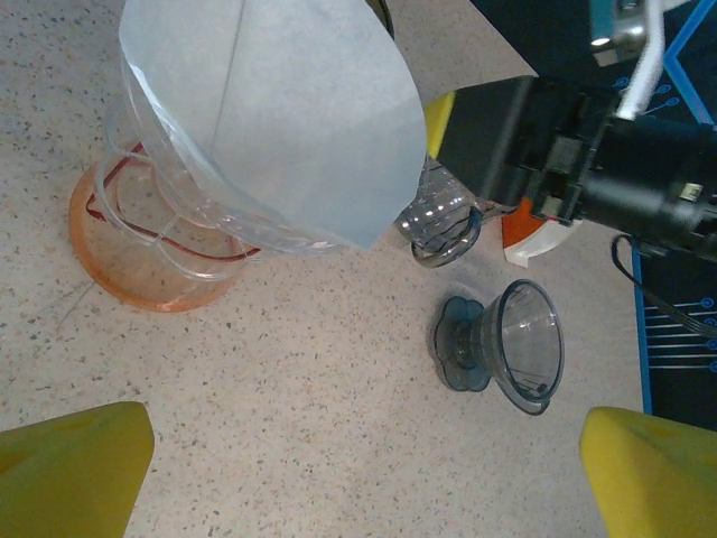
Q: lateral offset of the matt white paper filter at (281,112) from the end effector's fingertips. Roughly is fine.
Probably 1 in to the left.
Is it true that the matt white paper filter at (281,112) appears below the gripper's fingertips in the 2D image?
No.
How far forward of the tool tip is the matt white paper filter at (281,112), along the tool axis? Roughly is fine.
Something like 3 in.
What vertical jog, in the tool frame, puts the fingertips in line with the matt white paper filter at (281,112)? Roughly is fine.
You'd move 2 in up.
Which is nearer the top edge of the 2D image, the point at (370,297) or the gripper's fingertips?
The point at (370,297) is nearer the top of the 2D image than the gripper's fingertips.
